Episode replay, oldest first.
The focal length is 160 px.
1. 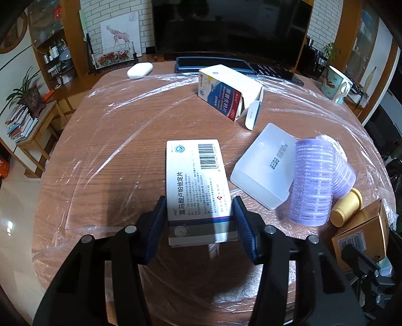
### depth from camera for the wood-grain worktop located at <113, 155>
Approx. 0.155 metres.

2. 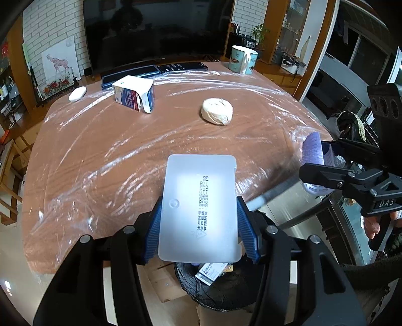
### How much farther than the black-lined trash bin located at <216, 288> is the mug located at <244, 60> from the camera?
Approx. 0.072 metres.

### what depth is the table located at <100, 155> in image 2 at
Approx. 0.194 metres.

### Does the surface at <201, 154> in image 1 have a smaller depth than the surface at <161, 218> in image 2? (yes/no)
No.

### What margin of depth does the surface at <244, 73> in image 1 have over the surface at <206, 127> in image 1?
Approx. 0.079 metres.

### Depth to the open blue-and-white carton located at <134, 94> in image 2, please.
Approx. 0.229 metres.

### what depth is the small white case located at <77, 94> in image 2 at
Approx. 0.271 metres.

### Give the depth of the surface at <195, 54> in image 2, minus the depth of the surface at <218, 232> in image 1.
1.058 metres.

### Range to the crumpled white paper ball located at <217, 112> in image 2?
Approx. 0.236 metres.

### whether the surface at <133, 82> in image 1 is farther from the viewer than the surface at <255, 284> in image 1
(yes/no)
Yes.

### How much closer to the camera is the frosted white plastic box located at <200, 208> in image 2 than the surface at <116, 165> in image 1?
0.050 metres.

